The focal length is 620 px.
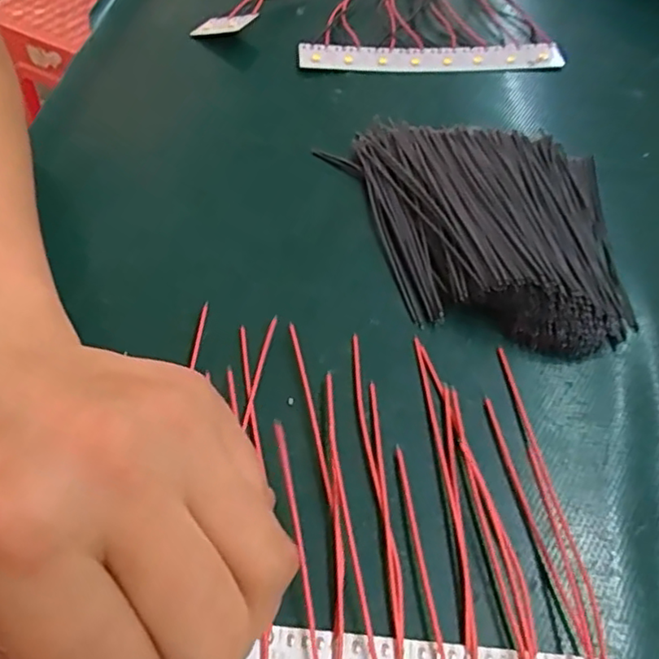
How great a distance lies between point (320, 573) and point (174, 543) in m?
0.075

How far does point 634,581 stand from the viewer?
19.5 cm

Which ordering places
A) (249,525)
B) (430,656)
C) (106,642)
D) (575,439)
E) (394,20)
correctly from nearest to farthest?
(106,642), (249,525), (430,656), (575,439), (394,20)

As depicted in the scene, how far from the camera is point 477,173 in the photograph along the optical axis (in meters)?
0.286

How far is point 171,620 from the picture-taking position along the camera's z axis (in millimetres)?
129

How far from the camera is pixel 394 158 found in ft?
1.007

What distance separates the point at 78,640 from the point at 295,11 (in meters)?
0.401

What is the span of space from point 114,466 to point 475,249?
17.6 cm

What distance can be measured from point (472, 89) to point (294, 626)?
1.015 feet

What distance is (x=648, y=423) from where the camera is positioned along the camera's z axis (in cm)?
22.7

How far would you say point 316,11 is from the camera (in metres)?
0.417

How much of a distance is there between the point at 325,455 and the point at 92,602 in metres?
0.106

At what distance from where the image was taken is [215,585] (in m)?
0.138

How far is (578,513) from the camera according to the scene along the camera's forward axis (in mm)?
209

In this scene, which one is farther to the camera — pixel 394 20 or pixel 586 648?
pixel 394 20

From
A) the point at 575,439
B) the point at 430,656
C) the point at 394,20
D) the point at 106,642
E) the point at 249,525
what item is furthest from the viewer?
the point at 394,20

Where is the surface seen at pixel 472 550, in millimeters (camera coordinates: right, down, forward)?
(46, 72, 202)

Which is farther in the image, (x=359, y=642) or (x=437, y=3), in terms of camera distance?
(x=437, y=3)

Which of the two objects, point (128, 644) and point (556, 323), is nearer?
point (128, 644)

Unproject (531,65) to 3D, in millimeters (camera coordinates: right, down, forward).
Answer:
(121, -158, 372)

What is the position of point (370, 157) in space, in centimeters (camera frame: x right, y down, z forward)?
(2.0, -8.5, 30.7)

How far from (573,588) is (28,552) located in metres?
0.159

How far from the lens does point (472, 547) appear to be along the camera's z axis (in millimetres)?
203
